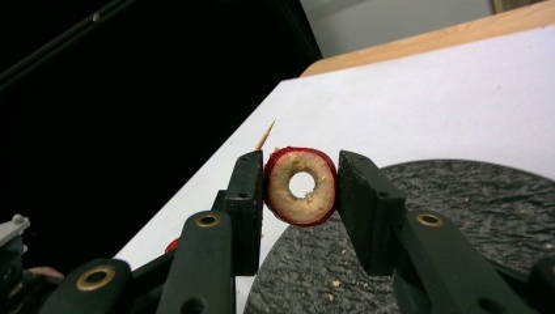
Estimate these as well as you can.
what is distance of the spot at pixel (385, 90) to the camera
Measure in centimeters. 34.4 cm
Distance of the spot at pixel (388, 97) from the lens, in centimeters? 33.1 cm
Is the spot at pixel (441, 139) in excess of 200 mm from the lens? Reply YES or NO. YES
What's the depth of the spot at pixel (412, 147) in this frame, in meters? 0.251 m
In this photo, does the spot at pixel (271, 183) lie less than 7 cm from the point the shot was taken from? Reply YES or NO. NO
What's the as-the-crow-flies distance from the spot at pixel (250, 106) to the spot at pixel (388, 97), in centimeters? 114.2 cm
